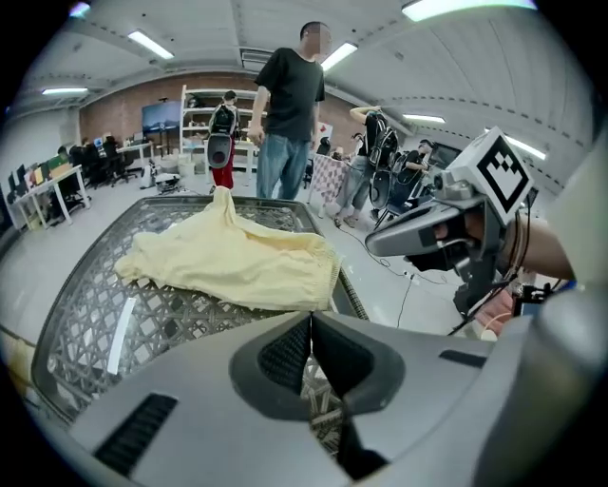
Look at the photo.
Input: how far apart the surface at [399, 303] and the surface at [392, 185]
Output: 4.5 feet.
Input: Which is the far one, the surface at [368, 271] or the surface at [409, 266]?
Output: The surface at [409, 266].
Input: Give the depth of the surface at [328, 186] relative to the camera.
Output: 5.5 feet.
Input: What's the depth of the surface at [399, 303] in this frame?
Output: 3.5 feet.
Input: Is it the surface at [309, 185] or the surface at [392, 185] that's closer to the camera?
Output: The surface at [392, 185].
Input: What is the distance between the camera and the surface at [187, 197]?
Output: 1.3 feet.
